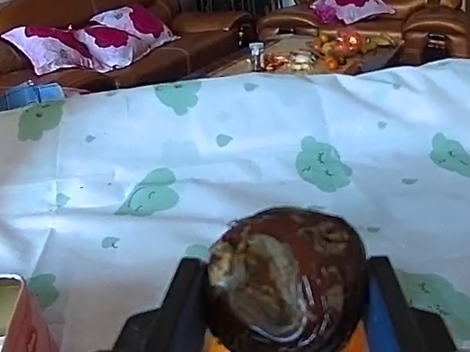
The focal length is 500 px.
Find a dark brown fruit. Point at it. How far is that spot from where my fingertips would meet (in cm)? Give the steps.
Where the fingertips would meet: at (283, 275), depth ~ 13.1 cm
Dark brown fruit: at (287, 293), depth ~ 10.1 cm
Forward = object depth - fingertip depth = 10.1 - 13.1 = -3.0 cm
Right of the fingertips ~ 0.1 cm
Down from the fingertips ~ -0.4 cm
Distance = sqrt(forward**2 + right**2 + down**2) = sqrt((-3.0)**2 + 0.1**2 + (-0.4)**2) = 3.0 cm
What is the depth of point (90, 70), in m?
2.266
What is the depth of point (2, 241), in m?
0.322
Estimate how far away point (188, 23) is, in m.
3.471
